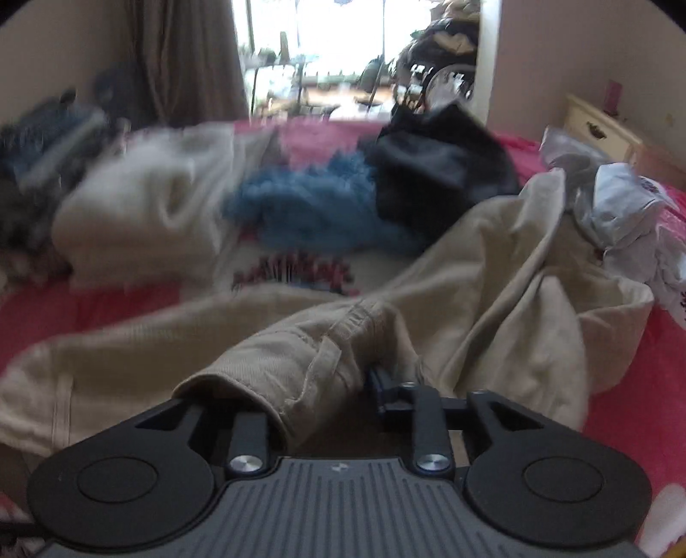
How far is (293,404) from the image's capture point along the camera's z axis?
0.08 meters

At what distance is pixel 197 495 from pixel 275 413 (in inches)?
1.31

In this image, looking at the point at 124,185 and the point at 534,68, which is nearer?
the point at 124,185

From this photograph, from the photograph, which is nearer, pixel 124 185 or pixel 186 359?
pixel 186 359

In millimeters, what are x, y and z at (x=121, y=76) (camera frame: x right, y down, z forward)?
(-988, -957, 932)

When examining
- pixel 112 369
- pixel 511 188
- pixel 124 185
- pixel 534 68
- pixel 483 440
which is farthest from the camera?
pixel 534 68

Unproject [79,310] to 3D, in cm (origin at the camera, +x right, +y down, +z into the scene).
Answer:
(-30.3, 2.6, 27.7)

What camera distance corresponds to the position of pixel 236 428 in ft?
0.22

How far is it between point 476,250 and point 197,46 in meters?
1.55

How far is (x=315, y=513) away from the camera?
0.04 metres

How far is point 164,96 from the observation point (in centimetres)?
115.3

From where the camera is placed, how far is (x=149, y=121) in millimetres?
1173

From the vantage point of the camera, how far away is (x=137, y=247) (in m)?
0.27

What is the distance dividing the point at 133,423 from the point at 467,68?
1865 millimetres

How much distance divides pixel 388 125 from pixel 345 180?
0.14 meters

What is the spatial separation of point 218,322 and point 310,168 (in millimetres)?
293

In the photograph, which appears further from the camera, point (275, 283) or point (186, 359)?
point (275, 283)

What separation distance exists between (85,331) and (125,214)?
5.39 inches

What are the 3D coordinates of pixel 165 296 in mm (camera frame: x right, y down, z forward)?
(-177, 8, 289)

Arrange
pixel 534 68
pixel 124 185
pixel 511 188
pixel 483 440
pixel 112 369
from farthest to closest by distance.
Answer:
pixel 534 68 > pixel 511 188 > pixel 124 185 > pixel 112 369 > pixel 483 440

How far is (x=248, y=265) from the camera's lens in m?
0.32

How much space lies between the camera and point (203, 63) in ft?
3.66

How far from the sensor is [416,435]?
0.07m
